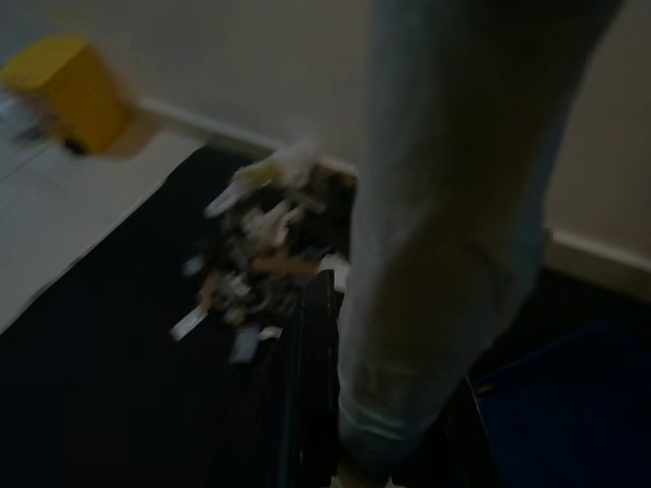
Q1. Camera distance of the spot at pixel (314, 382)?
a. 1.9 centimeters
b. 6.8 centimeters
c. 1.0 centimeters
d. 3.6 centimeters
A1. b

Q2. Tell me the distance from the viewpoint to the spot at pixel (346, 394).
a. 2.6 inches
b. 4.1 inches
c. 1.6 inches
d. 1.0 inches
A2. a

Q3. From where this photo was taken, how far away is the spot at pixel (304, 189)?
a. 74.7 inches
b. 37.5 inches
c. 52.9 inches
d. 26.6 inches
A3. b

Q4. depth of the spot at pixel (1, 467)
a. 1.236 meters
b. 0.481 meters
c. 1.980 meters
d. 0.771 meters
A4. d

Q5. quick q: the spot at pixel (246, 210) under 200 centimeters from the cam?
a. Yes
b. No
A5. a

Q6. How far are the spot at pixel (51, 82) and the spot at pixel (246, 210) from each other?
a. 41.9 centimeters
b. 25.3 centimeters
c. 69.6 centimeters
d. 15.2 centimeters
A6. c

